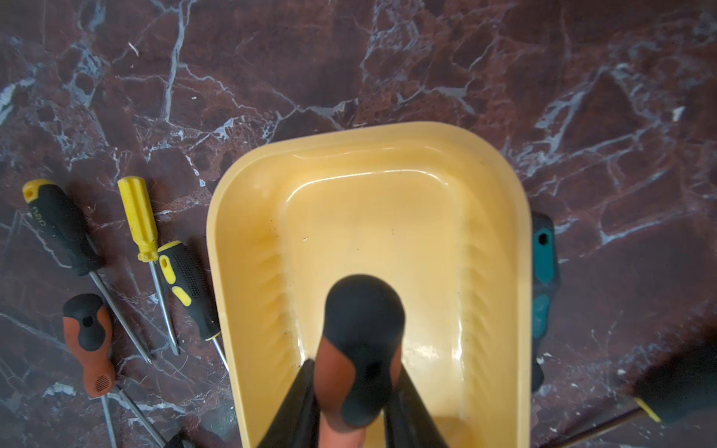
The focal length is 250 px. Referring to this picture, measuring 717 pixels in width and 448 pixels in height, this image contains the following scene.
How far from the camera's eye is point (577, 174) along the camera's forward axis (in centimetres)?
16.1

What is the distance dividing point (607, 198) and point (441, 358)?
15.0 cm

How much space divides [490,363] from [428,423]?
0.117 meters

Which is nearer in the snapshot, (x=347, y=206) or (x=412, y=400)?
(x=412, y=400)

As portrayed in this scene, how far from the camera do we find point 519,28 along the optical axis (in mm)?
154

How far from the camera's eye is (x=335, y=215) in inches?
7.49

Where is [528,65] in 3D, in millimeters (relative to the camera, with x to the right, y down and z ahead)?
(112, -92, 157)

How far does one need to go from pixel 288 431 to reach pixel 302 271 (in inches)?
5.60

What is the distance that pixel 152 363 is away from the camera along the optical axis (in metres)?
0.257

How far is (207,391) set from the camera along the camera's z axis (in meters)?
0.248

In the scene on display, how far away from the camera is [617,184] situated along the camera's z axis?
0.158 meters

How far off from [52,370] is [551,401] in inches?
19.71

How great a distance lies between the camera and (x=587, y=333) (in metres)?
0.175

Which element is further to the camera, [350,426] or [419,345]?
[419,345]

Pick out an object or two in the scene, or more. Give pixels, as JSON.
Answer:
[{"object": "screwdriver", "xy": [360, 310]}]

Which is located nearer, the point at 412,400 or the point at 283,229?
the point at 412,400

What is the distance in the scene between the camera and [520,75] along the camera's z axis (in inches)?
6.23

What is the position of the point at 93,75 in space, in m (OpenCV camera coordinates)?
(-0.219, -0.120, 0.215)
